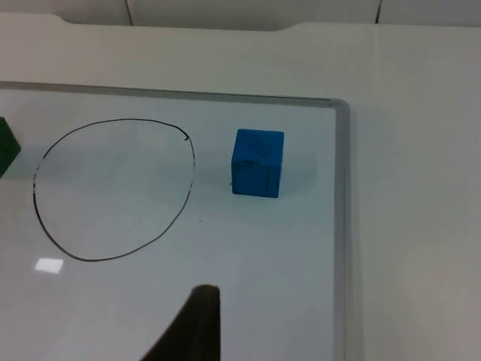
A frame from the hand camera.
**Question:** I need the width of the blue cube at column 257, row 162. A rough figure will do.
**Answer:** Around 2 inches.

